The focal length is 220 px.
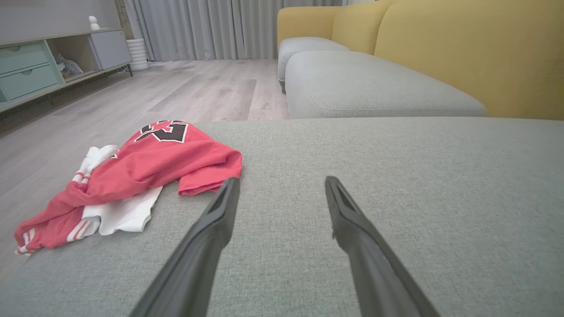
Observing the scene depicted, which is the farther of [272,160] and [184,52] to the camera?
[184,52]

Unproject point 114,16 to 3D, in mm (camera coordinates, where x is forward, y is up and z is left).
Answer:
(2520, 1864, 2069)

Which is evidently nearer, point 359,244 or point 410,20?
point 359,244

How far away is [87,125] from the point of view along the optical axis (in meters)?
1.34

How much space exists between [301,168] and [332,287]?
0.15 metres

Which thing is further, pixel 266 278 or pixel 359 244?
pixel 266 278

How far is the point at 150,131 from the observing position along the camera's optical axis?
0.31 meters

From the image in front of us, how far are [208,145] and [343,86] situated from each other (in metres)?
0.55

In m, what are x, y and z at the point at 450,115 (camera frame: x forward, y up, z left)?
(0.604, 0.152, -0.487)

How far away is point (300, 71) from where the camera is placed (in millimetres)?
998

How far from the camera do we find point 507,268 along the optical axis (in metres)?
0.17

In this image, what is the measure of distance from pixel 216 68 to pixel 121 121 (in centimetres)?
178.8

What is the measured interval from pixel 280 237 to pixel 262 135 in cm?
20.8

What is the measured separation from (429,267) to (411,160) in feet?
0.51

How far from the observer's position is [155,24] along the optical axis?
10.128ft

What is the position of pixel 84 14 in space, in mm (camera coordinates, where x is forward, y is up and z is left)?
(2107, 1609, 2071)

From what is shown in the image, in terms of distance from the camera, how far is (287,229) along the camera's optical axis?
20.3 centimetres

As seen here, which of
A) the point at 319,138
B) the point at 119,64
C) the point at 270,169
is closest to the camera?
the point at 270,169

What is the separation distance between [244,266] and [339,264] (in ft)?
0.26

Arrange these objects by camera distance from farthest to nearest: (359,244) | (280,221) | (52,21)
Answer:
(52,21) → (280,221) → (359,244)

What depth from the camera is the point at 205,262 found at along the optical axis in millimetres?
68

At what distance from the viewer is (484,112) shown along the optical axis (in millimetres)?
618

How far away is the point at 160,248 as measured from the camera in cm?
19.3
